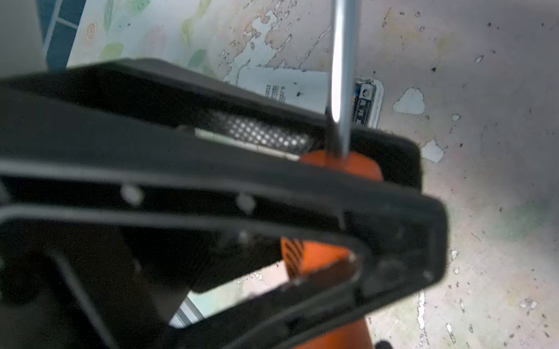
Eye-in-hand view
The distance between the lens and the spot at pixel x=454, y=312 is 17.8 cm.
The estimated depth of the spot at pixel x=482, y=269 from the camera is 17.1 cm.
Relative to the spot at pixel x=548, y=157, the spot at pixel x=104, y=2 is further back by 29.5 cm.
